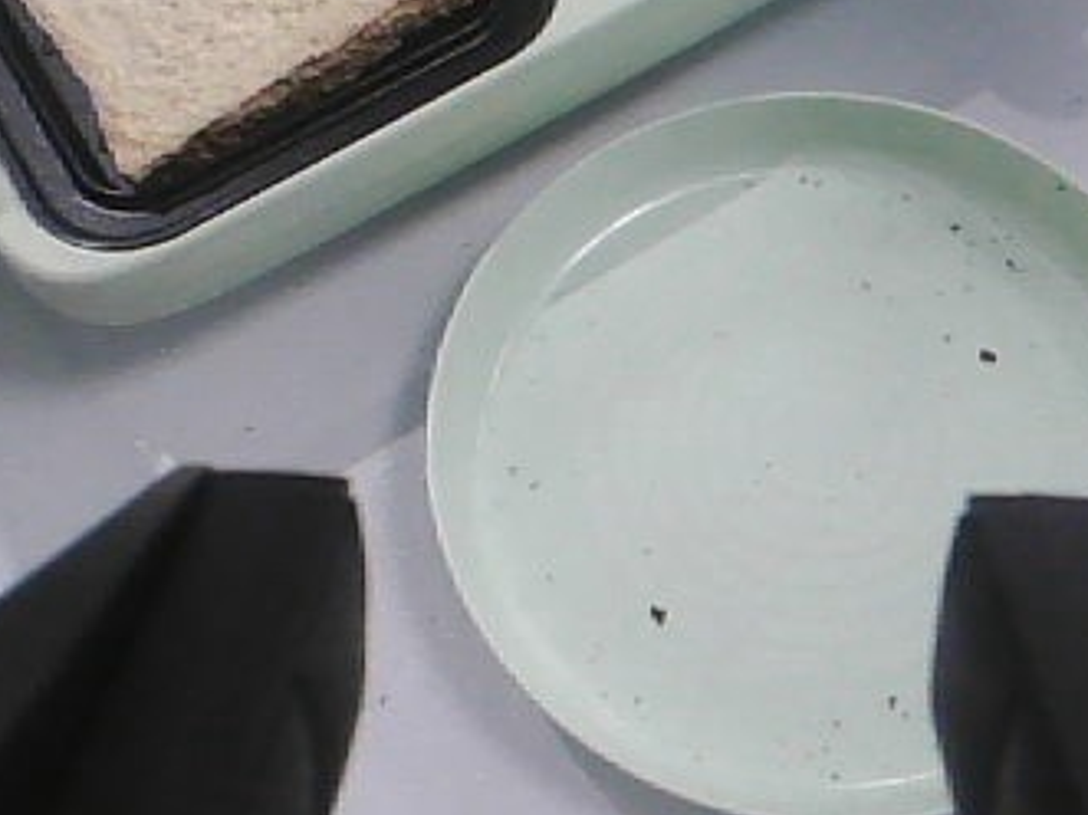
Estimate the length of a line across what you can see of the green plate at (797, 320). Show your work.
True size ~ 18.4 cm
Edges: (534, 694), (1080, 190)
Size in the image = sqrt((1080 - 534)**2 + (694 - 190)**2) = 743 px
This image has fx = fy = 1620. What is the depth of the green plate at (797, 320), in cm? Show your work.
Distance = focal length * true size / size in the image = 1620 * 18.4 / 743 = 40.1 cm
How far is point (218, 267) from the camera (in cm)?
38.0
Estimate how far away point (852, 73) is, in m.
0.459
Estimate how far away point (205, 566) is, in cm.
10.3
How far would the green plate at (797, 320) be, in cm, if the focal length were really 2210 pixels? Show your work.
Distance = focal length * true size / size in the image = 2210 * 18.4 / 743 = 54.7 cm
